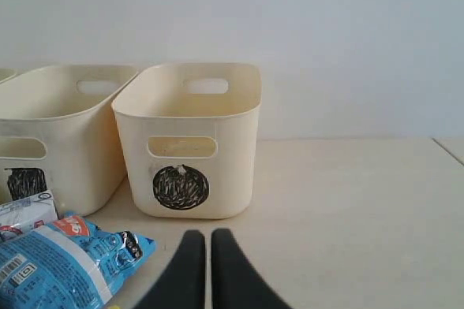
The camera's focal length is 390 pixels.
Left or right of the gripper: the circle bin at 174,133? The answer is left.
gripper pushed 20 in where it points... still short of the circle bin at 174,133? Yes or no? no
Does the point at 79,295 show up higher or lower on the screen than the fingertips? In the photo, the point at 79,295 appears lower than the fingertips.
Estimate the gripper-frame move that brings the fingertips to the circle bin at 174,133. Move the gripper 1.4 in to the left, 2.2 in down and 11.9 in forward.
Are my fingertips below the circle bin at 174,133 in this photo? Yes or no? Yes.
